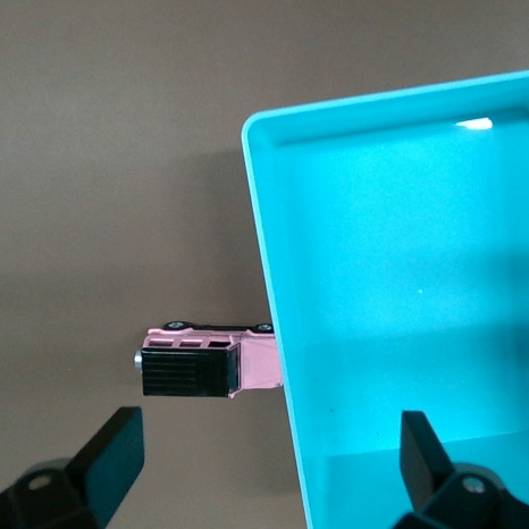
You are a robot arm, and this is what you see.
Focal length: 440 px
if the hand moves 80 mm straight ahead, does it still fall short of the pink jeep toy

yep

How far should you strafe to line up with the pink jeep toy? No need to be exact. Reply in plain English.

Roughly 85 mm left.

